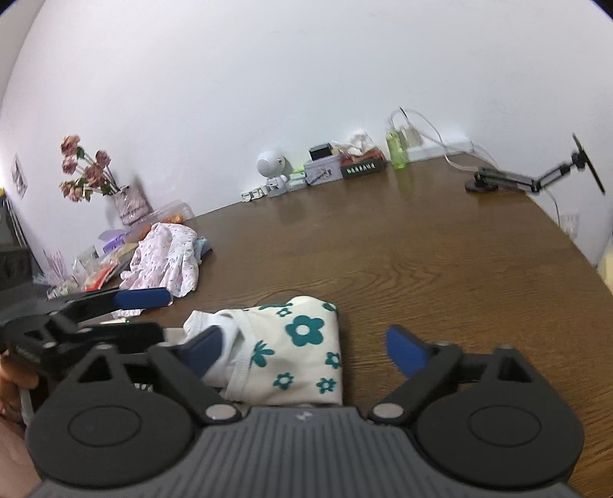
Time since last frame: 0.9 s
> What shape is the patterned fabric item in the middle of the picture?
Roughly rectangular, with rounded corners
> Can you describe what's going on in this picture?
A robot gripper with blue-tipped fingers is over a brown table holding a folded floral cloth, with various small items along the white wall behind it.
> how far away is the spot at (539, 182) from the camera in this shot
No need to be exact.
0.31 metres
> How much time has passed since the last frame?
It has been 0.9 s since the last frame.
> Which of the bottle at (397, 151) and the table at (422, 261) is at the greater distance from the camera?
The bottle
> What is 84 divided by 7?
12
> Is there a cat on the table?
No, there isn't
